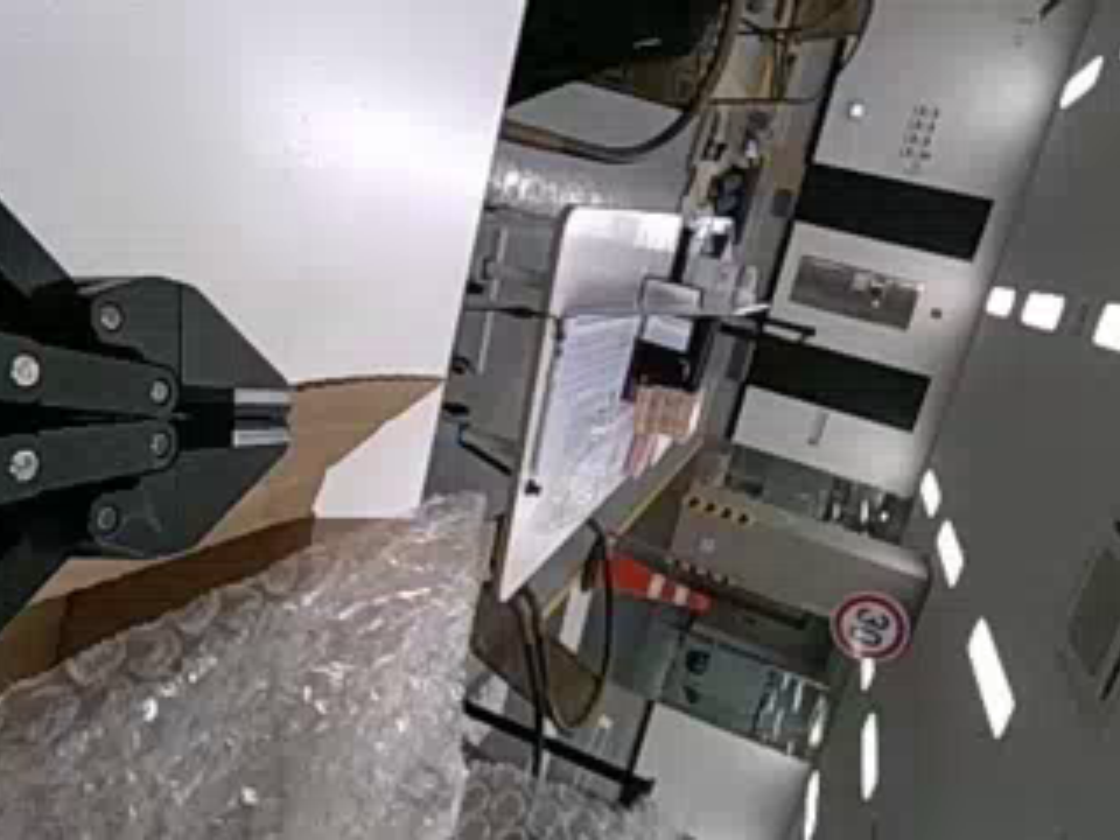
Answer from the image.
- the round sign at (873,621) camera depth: 181.8 in
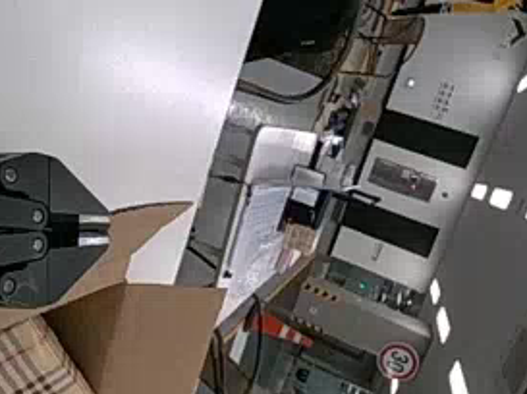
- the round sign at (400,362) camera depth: 185.5 in
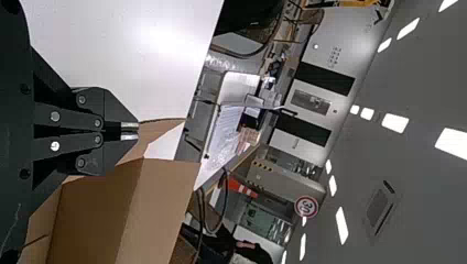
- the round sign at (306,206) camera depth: 184.3 in
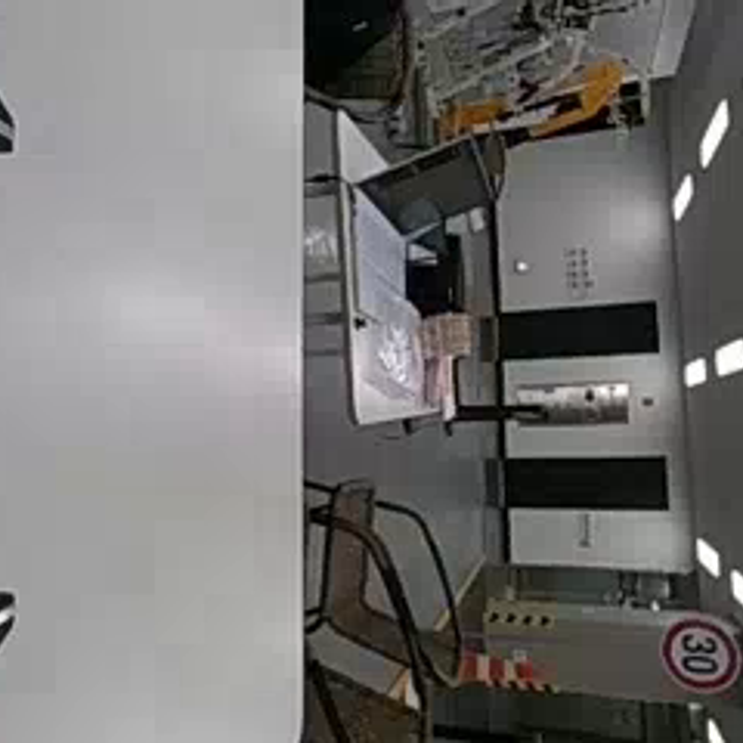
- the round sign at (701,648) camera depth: 163.4 in
